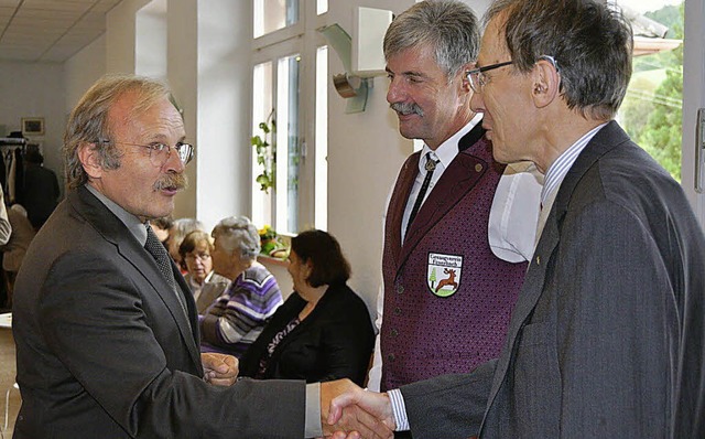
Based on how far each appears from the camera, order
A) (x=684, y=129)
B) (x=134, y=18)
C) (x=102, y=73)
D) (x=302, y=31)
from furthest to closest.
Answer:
(x=102, y=73), (x=134, y=18), (x=302, y=31), (x=684, y=129)

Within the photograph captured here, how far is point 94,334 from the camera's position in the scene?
1.68 metres

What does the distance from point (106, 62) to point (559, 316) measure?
9.89 meters

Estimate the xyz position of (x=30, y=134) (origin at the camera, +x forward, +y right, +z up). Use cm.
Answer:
(1382, -486, 129)

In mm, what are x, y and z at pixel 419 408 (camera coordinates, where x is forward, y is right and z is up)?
(1979, 144, -408)

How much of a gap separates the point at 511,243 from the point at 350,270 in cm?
201

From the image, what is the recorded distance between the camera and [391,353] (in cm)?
220

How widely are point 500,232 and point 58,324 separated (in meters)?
0.95

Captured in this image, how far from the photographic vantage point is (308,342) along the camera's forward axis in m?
3.81

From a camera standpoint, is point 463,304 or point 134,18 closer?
point 463,304

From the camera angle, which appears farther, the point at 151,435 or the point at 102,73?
the point at 102,73

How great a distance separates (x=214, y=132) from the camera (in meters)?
6.45

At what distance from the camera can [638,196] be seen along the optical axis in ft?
3.81

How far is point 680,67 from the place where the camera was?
2.53 metres

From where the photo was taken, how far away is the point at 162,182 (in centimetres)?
195

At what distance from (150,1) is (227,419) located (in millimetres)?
6803

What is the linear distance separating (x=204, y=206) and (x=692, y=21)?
451 cm

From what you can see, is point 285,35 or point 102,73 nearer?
point 285,35

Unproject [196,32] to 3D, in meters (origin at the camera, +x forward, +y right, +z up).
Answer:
(6.36, -1.08, 1.30)

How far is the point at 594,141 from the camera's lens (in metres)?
1.30

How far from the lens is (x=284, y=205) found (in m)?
5.76

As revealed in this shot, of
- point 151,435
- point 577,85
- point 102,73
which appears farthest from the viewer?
point 102,73

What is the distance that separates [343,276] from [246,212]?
274 centimetres
